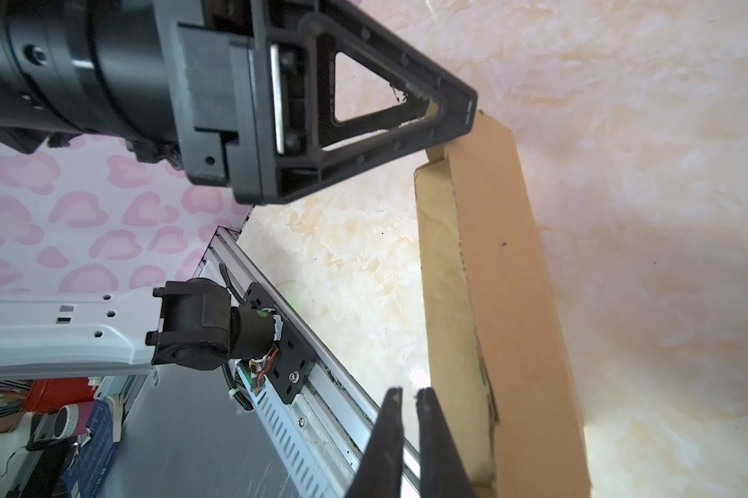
Is the cardboard @ <502, 382> on the gripper's line, within 20 mm? True or false?
=> False
